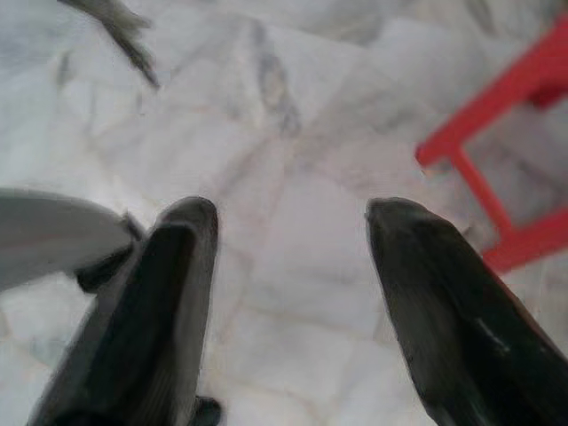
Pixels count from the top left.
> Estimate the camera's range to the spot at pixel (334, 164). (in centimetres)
86.5 centimetres
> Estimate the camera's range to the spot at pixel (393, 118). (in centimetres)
89.3 centimetres
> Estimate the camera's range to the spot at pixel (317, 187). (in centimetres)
85.6 centimetres
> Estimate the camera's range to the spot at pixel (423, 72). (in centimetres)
92.1 centimetres
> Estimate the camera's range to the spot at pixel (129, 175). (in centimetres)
86.7 centimetres
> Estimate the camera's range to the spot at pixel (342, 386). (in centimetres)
74.8 centimetres
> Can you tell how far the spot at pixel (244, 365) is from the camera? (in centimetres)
75.8 centimetres
